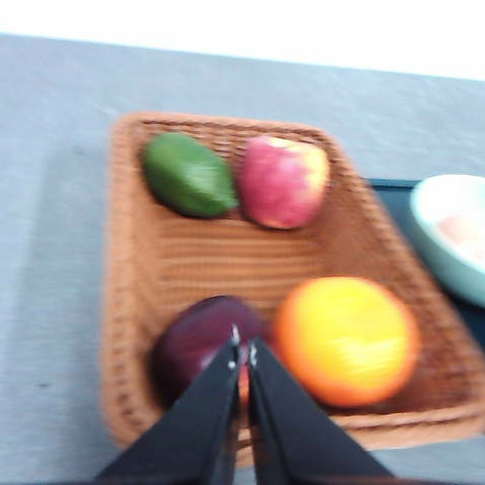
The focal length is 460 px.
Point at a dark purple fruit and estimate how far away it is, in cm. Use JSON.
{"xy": [200, 338], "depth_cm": 22.4}
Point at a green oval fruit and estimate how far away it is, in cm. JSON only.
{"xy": [190, 177], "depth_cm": 35.0}
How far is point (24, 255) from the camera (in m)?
0.337
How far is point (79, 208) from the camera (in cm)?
38.4
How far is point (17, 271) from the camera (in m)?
0.325
